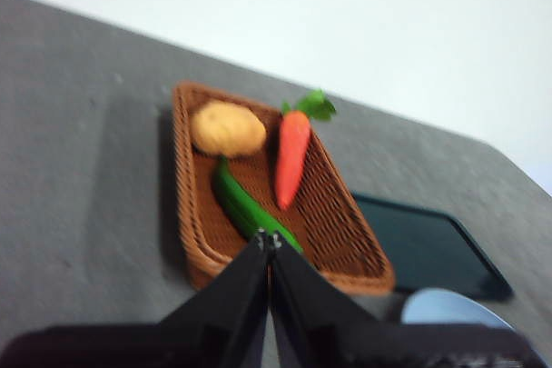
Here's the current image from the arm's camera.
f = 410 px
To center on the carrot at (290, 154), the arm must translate right.
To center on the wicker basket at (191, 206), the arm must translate left.
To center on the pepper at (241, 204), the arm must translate left.
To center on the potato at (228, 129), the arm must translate left.
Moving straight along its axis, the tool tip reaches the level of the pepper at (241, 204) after 24.2 cm.
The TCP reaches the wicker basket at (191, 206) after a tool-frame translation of 6.1 cm left, 7.5 cm down and 17.6 cm forward.
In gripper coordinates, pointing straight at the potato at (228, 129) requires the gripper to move down.
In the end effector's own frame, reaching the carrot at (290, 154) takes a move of 2.5 cm right, 9.3 cm down and 34.7 cm forward.
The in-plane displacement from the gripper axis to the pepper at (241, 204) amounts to 2.6 cm left and 10.6 cm down.
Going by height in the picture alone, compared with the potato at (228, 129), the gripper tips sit lower.
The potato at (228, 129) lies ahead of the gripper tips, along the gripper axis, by 33.3 cm.
